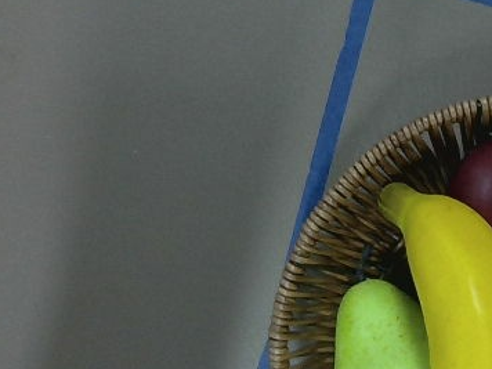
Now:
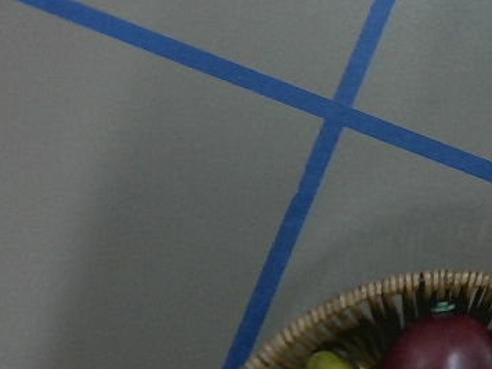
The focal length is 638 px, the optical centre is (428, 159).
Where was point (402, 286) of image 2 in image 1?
[461, 113]
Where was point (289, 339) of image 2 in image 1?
[361, 171]
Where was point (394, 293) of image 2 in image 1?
[454, 121]
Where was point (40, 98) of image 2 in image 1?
out of view
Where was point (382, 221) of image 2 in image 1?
[429, 65]
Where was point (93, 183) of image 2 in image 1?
[145, 54]
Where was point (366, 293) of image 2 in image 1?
[428, 122]
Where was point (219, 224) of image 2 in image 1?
[272, 83]
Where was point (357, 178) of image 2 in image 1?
[400, 25]
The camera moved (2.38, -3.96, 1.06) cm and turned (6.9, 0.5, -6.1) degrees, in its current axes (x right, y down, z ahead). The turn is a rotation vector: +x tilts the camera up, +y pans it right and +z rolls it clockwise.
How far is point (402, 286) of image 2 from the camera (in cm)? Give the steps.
Match in image 1: (461, 113)
Lens distortion: small
Corrected for the turn = (461, 113) rotated by (-6.9, -0.5, 6.1) degrees = (456, 193)
Parallax in y = 193 - 286 = -93 px
Pixels from centre = 193 - 159 = 34 px
Depth = (focal length × move down - pixels from centre × move ahead) / parallax = (638 × (-3.96) - 34 × 1.06) / (-93) = (-2526.48 - 36.04) / (-93) = -2562.52 / (-93) = 27.6 cm
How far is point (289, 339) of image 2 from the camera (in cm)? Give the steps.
Match in image 1: (361, 171)
Lens distortion: small
Corrected for the turn = (361, 171) rotated by (-6.9, -0.5, 6.1) degrees = (350, 241)
Parallax in y = 241 - 339 = -98 px
Pixels from centre = 241 - 159 = 82 px
Depth = (focal length × move down - pixels from centre × move ahead) / parallax = (638 × (-3.96) - 82 × 1.06) / (-98) = (-2526.48 - 86.92) / (-98) = -2613.4 / (-98) = 26.7 cm
